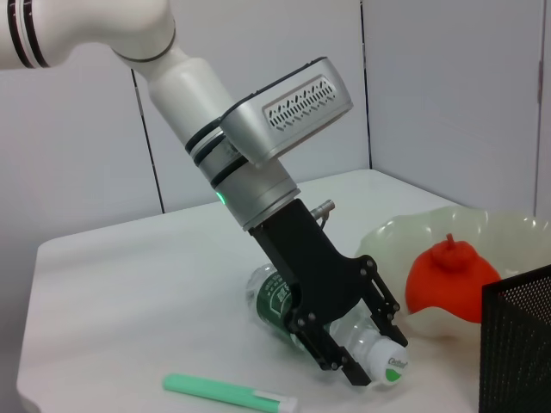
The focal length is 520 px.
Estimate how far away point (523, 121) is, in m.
0.627
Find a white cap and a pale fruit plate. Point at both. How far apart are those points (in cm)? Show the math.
White cap: pixel (387, 357), depth ≈ 39.3 cm
Pale fruit plate: pixel (511, 240), depth ≈ 56.5 cm
Gap across the image ≈ 18.5 cm
Depth gap = 56.5 - 39.3 = 17.2 cm
Total distance = sqrt(gap across the image^2 + depth gap^2) = sqrt(18.5^2 + 17.2^2) = 25.3 cm
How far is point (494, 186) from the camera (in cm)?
69.7
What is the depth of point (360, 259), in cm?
40.1
